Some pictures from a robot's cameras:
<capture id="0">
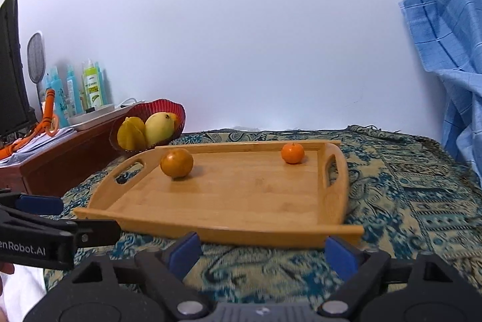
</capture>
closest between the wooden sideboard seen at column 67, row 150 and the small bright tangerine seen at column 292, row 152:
small bright tangerine
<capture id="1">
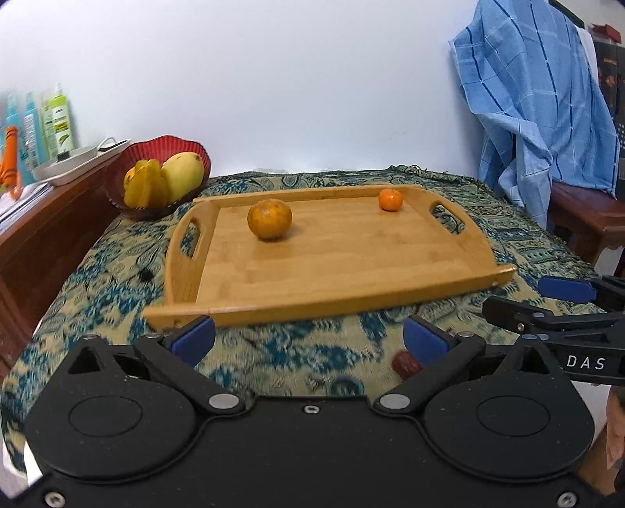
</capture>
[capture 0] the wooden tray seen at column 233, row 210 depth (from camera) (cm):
29.7
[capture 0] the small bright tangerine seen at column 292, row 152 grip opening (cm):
3.9
